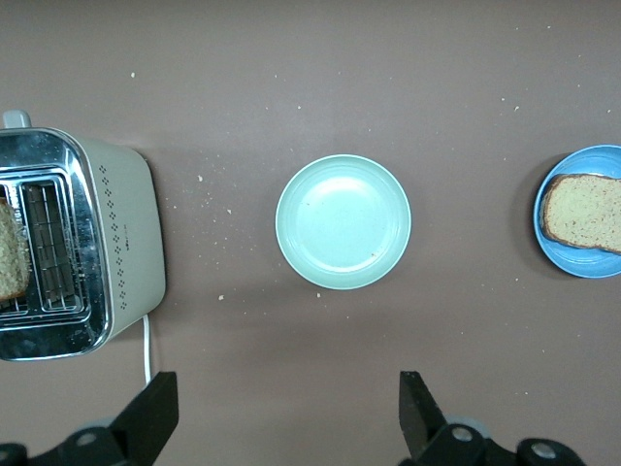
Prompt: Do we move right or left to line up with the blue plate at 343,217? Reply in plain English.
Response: Relative to the gripper, the blue plate at 343,217 is on the right.

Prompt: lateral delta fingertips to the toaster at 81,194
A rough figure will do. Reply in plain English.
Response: To line the gripper up with the toaster at 81,194, it needs to move 9 in left.

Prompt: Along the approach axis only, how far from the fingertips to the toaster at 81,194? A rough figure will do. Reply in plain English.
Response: Moving straight along its axis, the tool tip reaches the level of the toaster at 81,194 after 9 in.

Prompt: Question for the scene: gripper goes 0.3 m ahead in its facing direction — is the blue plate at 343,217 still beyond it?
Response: yes

